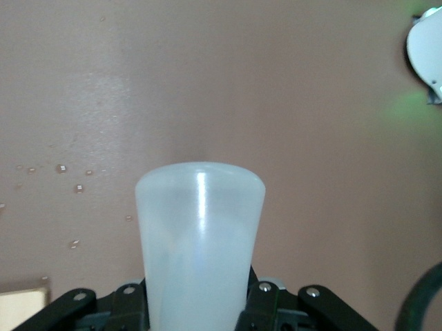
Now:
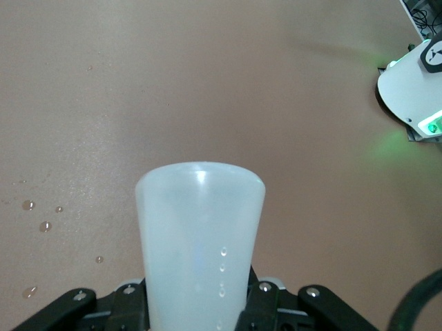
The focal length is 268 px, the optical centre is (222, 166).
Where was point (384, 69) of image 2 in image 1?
[419, 17]
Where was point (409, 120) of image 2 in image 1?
[433, 82]
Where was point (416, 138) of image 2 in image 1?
[436, 101]
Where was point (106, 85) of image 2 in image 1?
[121, 40]
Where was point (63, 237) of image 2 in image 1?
[95, 198]
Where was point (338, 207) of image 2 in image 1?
[345, 172]
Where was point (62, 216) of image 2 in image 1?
[92, 179]
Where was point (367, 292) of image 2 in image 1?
[360, 247]
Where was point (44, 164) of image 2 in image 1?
[69, 128]
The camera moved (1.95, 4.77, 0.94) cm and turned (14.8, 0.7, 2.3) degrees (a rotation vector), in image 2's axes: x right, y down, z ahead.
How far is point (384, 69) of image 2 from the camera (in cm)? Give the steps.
Match in image 1: (419, 17)
Lens distortion: small
With the camera's turn undone = (419, 17) rotated by (-14.8, -0.7, -2.3) degrees = (390, 92)
Parallax in y = 92 - 69 = 23 px
Pixels from centre = 92 - 166 = -74 px
Depth = (focal length · move down - pixels from centre · move ahead) / parallax = (268 · 4.77 - (-74) · 0.94) / 23 = (1278.36 - (-69.56)) / 23 = 1347.92 / 23 = 58.6 cm
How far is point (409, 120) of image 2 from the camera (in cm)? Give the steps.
Match in image 1: (433, 82)
Lens distortion: small
With the camera's turn undone = (433, 82) rotated by (-14.8, -0.7, -2.3) degrees = (416, 146)
Parallax in y = 146 - 120 = 26 px
Pixels from centre = 146 - 166 = -20 px
Depth = (focal length · move down - pixels from centre · move ahead) / parallax = (268 · 4.77 - (-20) · 0.94) / 26 = (1278.36 - (-18.8)) / 26 = 1297.16 / 26 = 49.9 cm
